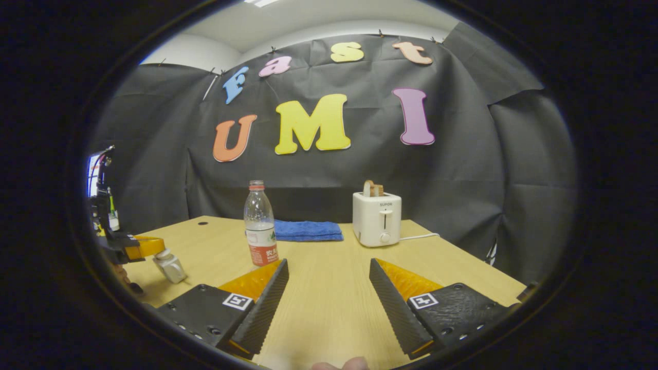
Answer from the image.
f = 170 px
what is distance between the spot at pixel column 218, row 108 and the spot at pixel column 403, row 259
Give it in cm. Estimated: 129.5 cm.
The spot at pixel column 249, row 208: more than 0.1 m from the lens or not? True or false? True.
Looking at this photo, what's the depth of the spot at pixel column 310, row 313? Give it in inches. It's roughly 7.8 in from the lens.
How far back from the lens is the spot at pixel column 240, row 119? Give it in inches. Looks like 29.6 in.
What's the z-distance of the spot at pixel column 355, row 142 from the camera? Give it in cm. 61.5 cm or so.
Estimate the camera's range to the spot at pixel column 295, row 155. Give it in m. I'd estimate 0.690 m.
